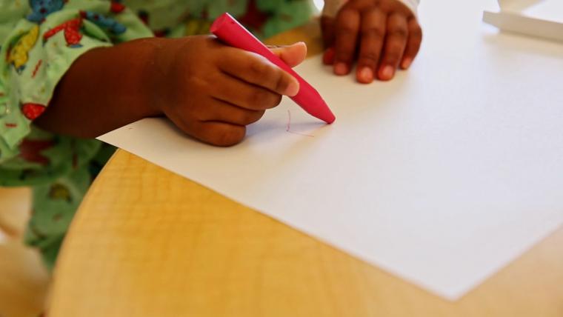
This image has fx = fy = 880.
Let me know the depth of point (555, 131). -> 54.6 cm
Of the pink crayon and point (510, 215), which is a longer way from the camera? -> The pink crayon
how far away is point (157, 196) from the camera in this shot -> 48.6 cm
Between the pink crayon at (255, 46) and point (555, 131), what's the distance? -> 19.3 cm
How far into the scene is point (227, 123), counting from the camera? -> 54.4 cm
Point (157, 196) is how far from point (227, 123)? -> 8.0 cm
